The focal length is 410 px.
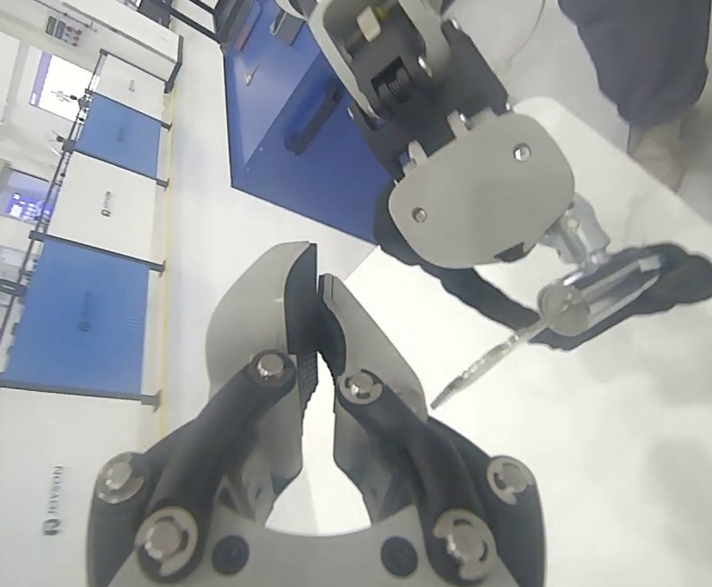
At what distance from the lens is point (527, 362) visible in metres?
0.444

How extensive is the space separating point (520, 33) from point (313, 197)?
3.617ft

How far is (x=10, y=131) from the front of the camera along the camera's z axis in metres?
5.114

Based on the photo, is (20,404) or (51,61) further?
(51,61)

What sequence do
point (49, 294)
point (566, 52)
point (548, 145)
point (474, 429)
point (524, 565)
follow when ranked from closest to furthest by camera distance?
point (524, 565) < point (548, 145) < point (474, 429) < point (566, 52) < point (49, 294)

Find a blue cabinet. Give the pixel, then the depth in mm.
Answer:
(263,122), 720 mm

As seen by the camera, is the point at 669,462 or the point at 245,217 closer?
the point at 669,462

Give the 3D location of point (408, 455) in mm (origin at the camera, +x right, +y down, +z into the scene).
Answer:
(9, 30, 77)

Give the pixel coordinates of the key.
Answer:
(476,367)

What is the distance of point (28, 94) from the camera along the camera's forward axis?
5.085 metres

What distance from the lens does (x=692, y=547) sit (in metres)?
0.313

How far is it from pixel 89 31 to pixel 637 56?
22.151ft

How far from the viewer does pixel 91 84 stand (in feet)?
16.050

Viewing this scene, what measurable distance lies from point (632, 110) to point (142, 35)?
6.723m

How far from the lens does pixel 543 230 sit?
0.146 meters

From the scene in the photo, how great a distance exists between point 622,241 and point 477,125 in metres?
0.332

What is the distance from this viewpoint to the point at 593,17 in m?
0.619

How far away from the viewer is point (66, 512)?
7.663ft

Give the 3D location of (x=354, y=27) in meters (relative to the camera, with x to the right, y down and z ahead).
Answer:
(0.000, -0.102, 0.152)
